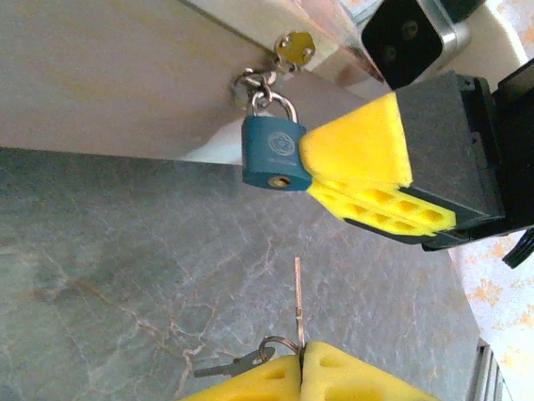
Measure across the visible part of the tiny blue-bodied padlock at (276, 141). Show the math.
True size ≈ 2.0 cm
Edges: (242, 141), (298, 141)
Size in pixels = 298 - 242 = 56 px
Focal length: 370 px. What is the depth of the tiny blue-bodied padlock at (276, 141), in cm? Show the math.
Distance = focal length · true size / size in pixels = 370 · 2.0 / 56 = 13.2 cm
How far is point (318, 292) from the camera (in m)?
0.295
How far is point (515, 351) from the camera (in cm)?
72.7
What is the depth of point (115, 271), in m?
0.165
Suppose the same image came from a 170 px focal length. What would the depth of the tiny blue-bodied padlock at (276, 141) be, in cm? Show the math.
Distance = focal length · true size / size in pixels = 170 · 2.0 / 56 = 6.1 cm
